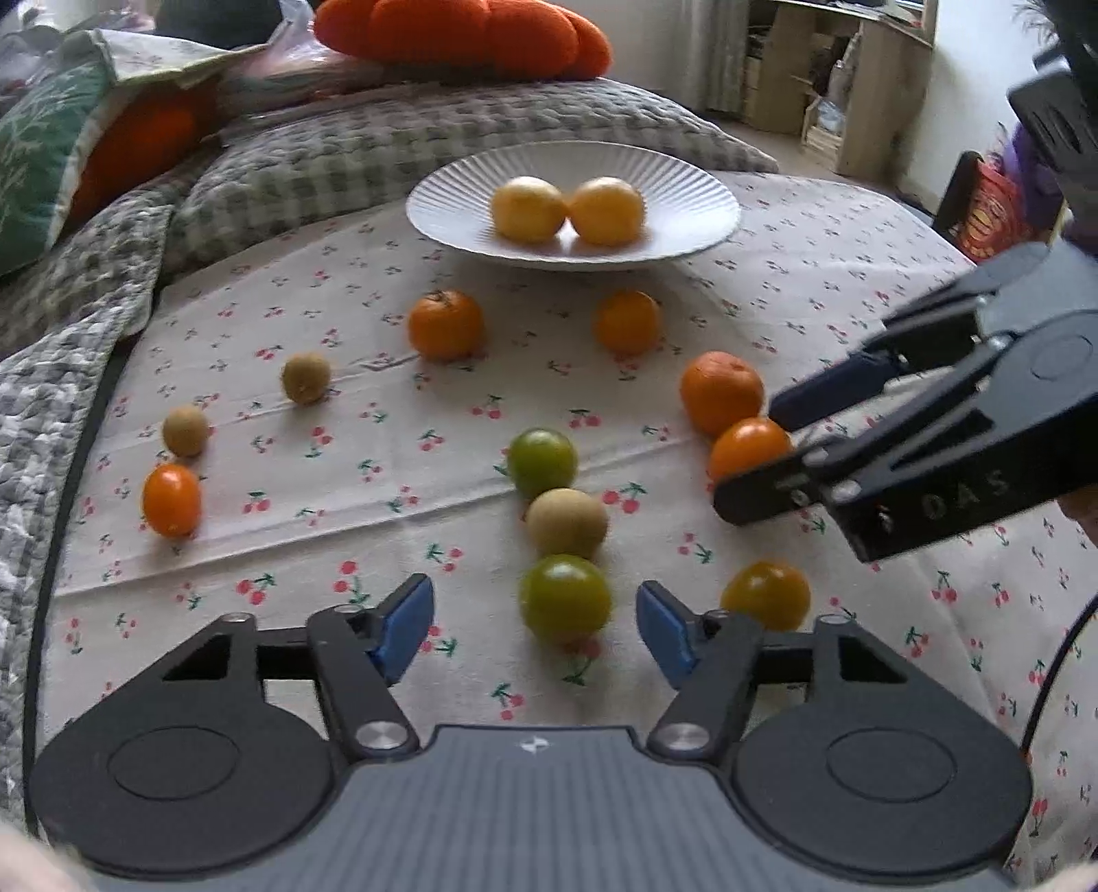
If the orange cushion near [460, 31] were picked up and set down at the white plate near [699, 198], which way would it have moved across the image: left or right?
right
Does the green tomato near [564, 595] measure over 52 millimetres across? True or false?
false
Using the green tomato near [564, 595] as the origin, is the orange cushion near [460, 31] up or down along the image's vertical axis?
up
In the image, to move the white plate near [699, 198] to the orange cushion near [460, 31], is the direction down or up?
up
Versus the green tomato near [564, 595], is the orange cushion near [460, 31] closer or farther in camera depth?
farther
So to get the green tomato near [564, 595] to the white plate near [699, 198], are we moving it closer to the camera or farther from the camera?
farther
